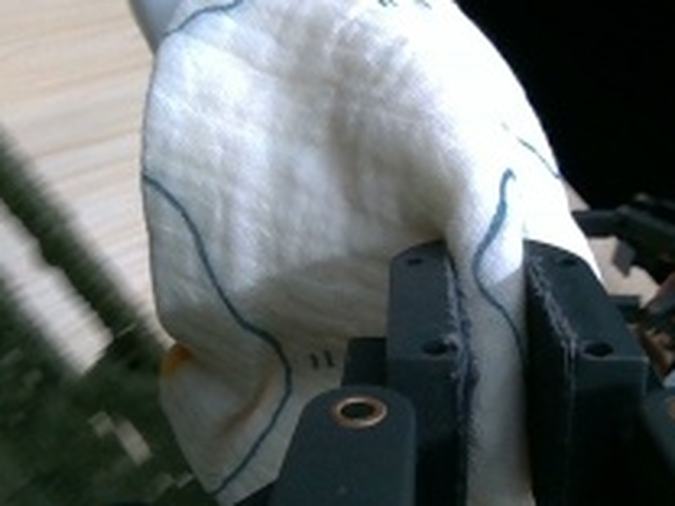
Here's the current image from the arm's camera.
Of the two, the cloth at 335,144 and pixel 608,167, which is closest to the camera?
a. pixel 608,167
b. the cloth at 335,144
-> b.
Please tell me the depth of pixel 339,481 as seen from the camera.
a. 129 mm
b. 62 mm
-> b.
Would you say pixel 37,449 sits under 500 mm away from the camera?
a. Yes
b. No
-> a.
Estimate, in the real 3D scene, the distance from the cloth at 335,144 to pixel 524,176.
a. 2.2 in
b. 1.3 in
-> b.
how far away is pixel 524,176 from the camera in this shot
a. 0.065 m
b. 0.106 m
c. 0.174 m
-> b.
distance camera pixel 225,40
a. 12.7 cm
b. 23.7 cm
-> a.
